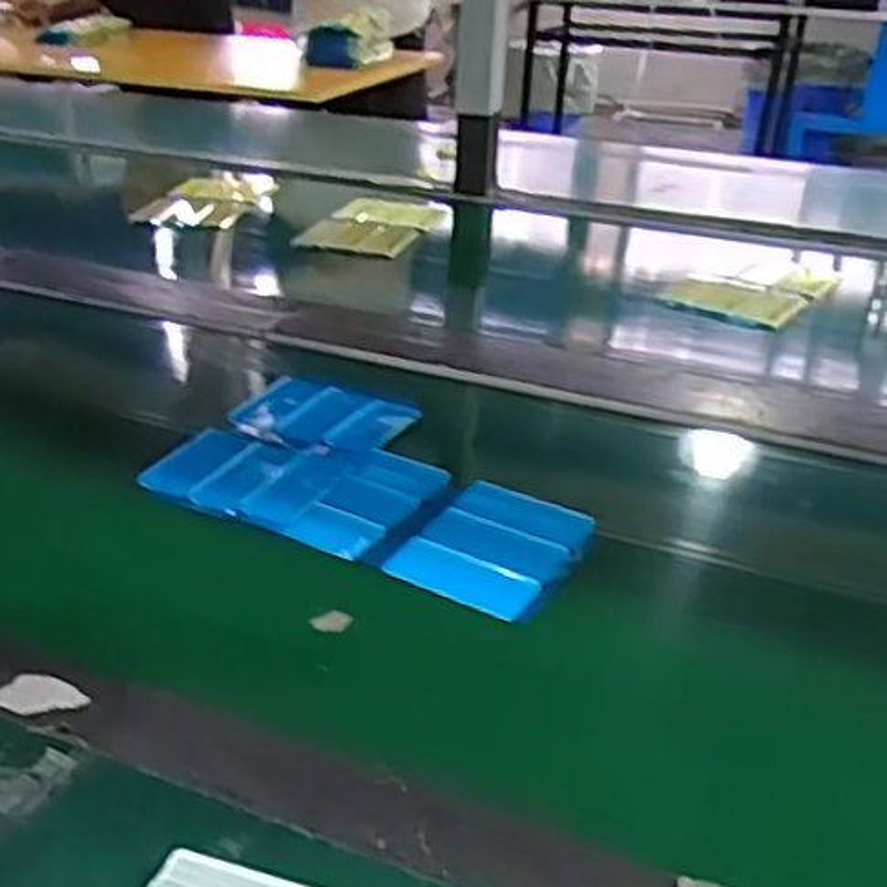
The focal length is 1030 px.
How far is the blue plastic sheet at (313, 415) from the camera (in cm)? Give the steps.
Opposite edges: (229, 419), (420, 414)
Real span ≈ 13.8 cm
Apparent span = √((420 − 229)² + (419 − 414)²) = 191 px
Distance = focal length × real span ÷ apparent span = 1030 × 13.8 ÷ 191 = 74.4 cm
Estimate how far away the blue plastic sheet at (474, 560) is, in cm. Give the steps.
Opposite edges: (379, 566), (595, 523)
Real span ≈ 13.0 cm
Apparent span = √((595 − 379)² + (566 − 523)²) = 220 px
Distance = focal length × real span ÷ apparent span = 1030 × 13.0 ÷ 220 = 60.9 cm
